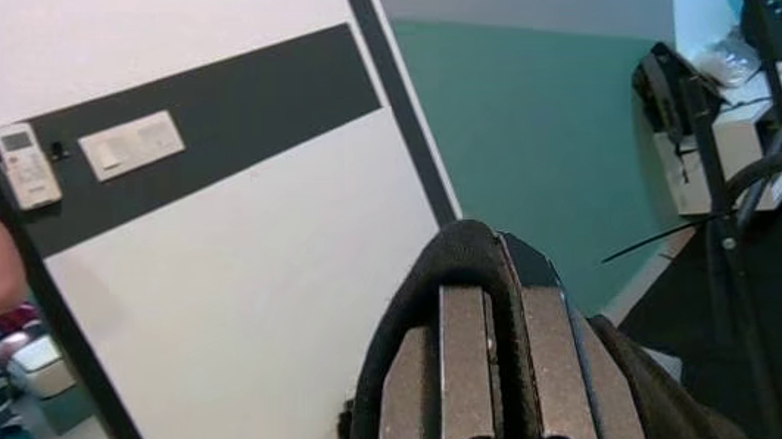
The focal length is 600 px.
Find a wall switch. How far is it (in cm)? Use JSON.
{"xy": [130, 145], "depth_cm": 105.0}
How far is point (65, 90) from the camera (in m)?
0.991
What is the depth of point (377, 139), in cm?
139.9
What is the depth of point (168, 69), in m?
1.101
